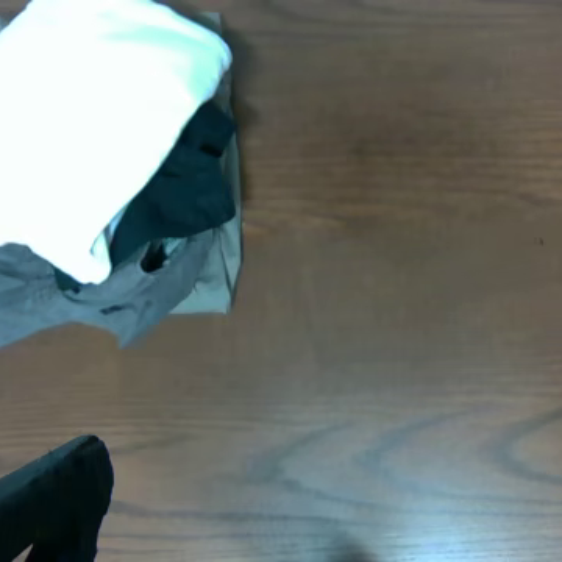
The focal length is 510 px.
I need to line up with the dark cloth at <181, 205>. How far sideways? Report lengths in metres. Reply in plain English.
Looks like 0.13 metres left.
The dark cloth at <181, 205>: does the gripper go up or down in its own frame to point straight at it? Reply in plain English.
Move the gripper down.
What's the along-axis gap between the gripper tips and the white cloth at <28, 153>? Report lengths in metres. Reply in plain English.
About 0.29 metres, forward only.
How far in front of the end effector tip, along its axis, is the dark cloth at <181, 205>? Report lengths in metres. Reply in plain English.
The dark cloth at <181, 205>: 0.32 metres.
